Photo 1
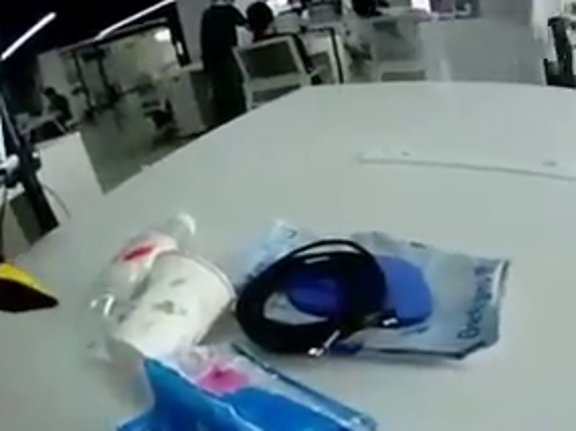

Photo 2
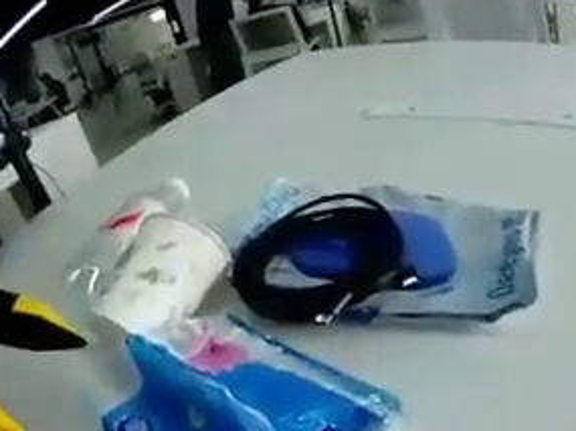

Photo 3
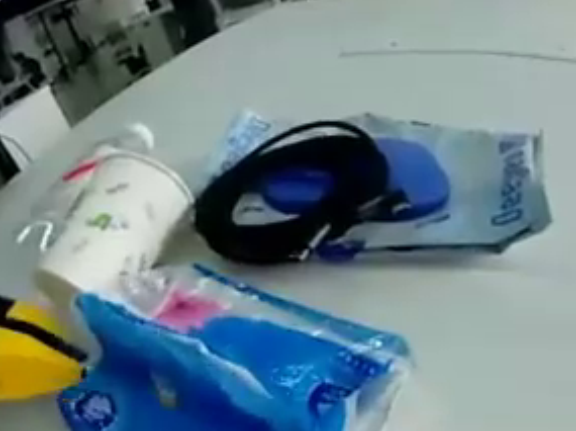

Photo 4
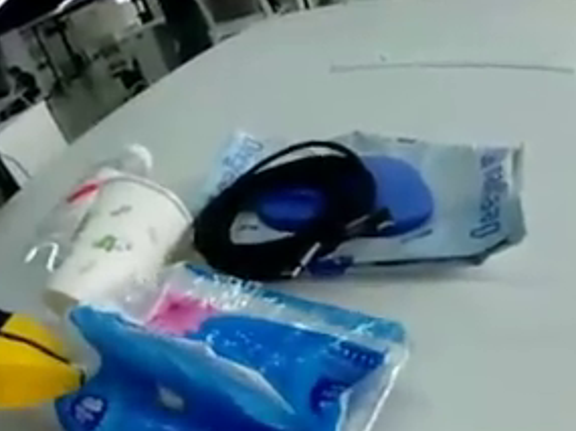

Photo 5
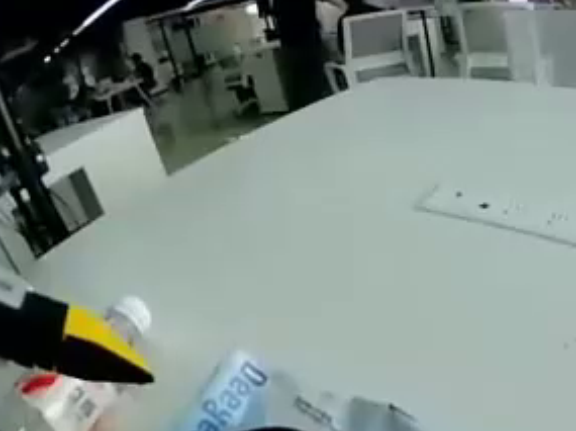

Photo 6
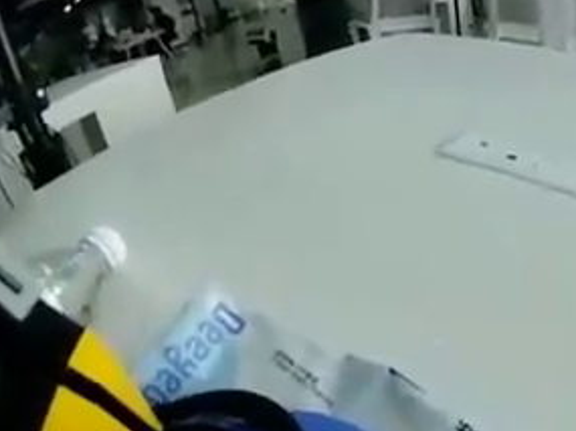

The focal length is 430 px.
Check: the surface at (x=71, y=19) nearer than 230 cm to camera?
No.
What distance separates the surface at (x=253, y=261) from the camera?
I'd estimate 26.4 cm.
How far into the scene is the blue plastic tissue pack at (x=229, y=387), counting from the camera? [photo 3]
Around 12.4 cm.
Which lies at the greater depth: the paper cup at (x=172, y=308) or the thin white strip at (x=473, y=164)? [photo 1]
The thin white strip, I'd say.
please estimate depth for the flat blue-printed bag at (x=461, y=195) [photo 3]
20.8 cm or so.
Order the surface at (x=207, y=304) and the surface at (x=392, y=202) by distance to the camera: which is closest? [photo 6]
The surface at (x=207, y=304), I think.
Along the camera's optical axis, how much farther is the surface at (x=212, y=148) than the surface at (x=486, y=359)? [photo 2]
It's 39.9 cm farther away.
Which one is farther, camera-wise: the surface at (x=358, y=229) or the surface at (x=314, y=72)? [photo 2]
The surface at (x=314, y=72).
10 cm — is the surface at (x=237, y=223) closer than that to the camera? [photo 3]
No.
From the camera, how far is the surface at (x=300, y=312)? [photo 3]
16.0 cm from the camera.
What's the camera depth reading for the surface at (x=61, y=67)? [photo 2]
Around 486.1 cm.
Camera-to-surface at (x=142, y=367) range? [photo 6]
Close to 17.0 cm.
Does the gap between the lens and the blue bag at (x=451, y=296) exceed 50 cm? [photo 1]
No.
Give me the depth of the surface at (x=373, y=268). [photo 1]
It's 30.0 cm away.
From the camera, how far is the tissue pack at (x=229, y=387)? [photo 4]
It's about 12.7 cm away.
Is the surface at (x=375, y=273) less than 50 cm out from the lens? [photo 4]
Yes.
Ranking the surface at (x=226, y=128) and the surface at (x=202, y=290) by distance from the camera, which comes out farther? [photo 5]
The surface at (x=226, y=128) is the farther one.
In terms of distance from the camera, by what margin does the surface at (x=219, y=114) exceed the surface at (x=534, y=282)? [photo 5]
449.1 cm farther.
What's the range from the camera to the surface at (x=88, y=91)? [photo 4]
About 464.8 cm.
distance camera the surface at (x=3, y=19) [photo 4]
Estimated at 417.9 cm.
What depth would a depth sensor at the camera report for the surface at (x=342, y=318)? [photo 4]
That's 15.0 cm.
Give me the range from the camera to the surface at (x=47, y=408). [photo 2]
Estimated at 23.5 cm.
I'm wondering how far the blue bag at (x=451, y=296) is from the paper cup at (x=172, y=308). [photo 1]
Just about 19.2 cm.
